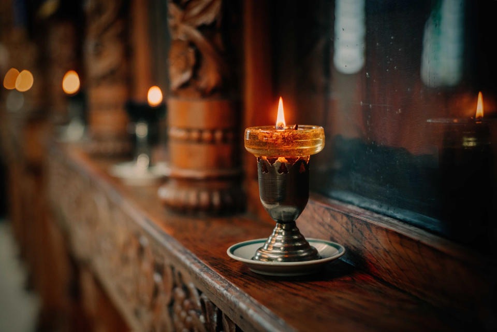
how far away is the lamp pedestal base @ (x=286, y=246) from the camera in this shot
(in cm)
Roughly 90.1 cm from the viewpoint.
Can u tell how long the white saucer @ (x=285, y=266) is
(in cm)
Roughly 12.3 cm.
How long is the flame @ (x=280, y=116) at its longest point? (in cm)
3.3 cm end to end.
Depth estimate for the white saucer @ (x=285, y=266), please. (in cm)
About 88.4 cm.
